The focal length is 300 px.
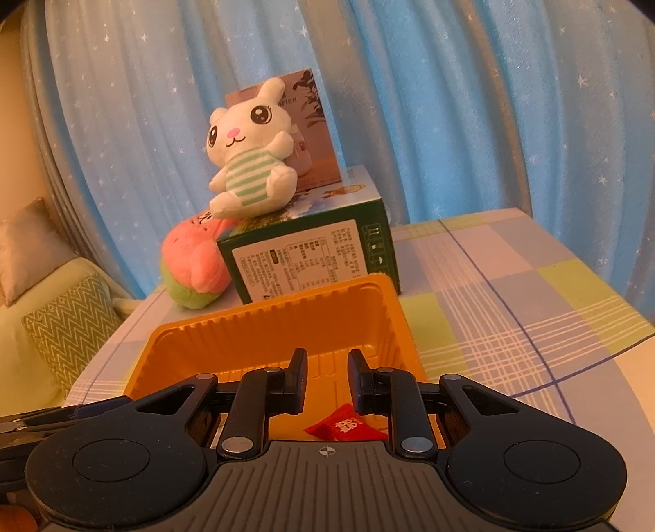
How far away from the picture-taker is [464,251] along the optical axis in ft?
1.383

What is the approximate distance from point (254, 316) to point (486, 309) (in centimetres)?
25.0

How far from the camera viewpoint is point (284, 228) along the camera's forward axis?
34.0 centimetres

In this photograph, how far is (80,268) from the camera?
1013mm

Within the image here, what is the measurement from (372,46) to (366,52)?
0.076ft

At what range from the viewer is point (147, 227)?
3.268ft

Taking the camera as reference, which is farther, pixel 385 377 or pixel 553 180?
pixel 553 180

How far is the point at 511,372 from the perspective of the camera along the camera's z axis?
9.10 inches

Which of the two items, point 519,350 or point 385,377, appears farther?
point 519,350

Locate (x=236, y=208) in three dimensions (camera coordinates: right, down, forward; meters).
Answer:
(-0.107, -0.088, 0.347)

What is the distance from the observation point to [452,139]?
0.560 meters

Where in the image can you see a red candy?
(342, 426)

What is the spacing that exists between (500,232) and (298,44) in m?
0.557

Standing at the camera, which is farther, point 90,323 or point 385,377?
point 90,323

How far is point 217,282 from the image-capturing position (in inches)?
16.96

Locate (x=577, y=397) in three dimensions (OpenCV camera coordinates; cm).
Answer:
(21.2, 9.7, 17.9)

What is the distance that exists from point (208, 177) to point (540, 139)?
2.563 ft

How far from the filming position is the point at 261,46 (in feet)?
1.703
